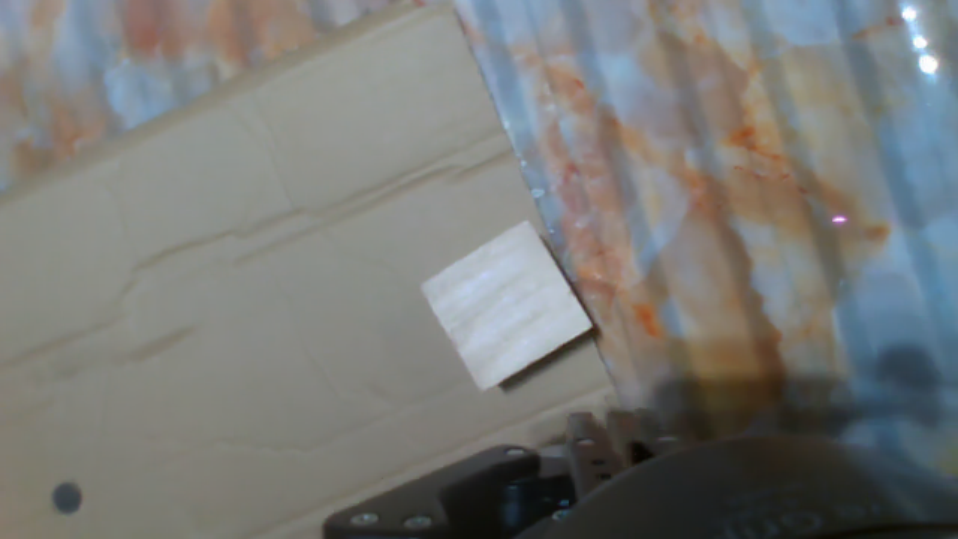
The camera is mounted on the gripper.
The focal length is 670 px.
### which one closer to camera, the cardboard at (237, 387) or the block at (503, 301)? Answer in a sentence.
It's the block.

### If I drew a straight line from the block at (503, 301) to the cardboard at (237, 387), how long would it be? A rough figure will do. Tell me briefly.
~17cm

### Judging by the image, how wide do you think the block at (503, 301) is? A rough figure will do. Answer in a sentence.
I'd put it at 6cm.

